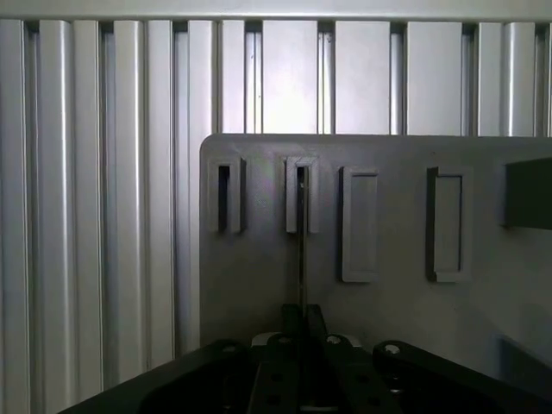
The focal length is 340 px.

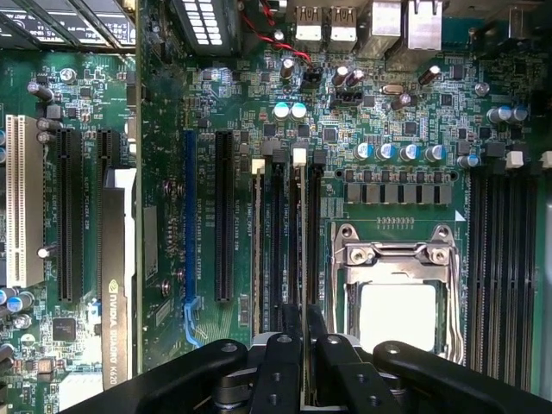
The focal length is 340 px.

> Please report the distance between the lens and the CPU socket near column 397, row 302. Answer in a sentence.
It's roughly 0.186 metres from the lens.
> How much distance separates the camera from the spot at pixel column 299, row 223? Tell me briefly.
About 0.185 metres.
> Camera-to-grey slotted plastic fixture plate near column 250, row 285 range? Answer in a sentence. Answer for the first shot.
I'd say 0.177 metres.
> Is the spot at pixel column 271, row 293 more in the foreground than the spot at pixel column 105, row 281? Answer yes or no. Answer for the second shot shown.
No
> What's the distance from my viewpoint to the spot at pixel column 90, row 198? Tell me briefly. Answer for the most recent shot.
0.182 metres or so.
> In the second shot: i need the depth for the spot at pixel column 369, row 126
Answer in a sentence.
The spot at pixel column 369, row 126 sits about 0.189 metres away.
